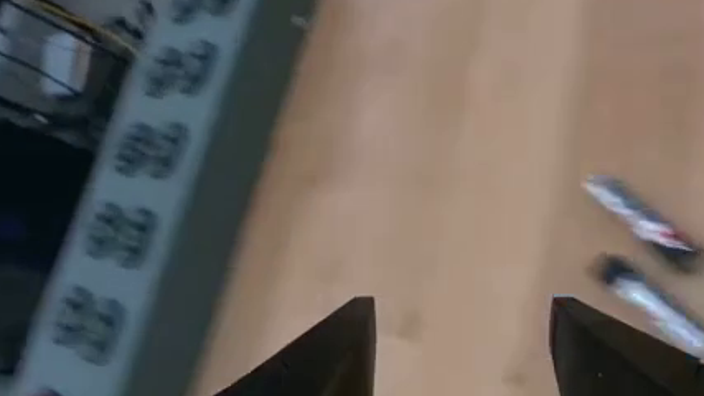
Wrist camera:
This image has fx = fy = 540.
Prompt: Would point 220,279 be more than 0.17 m from the camera in this shot?
Response: yes

Prompt: distance camera point 198,311
Use meters.
Response: 0.293 m

Prompt: How far is point 0,302 from where the picture was taken in meters?
Response: 2.814 m

Prompt: How far away from the viewer does point 650,132 sit in meters?
Response: 0.175 m

